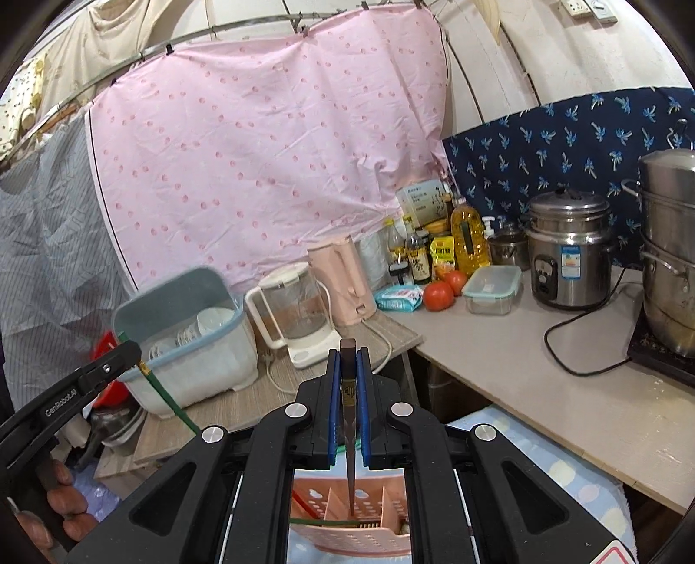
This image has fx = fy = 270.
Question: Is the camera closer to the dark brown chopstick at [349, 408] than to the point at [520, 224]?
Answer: yes

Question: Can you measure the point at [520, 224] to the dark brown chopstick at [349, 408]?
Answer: 102.4cm or so.

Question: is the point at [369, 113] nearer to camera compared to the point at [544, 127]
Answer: no

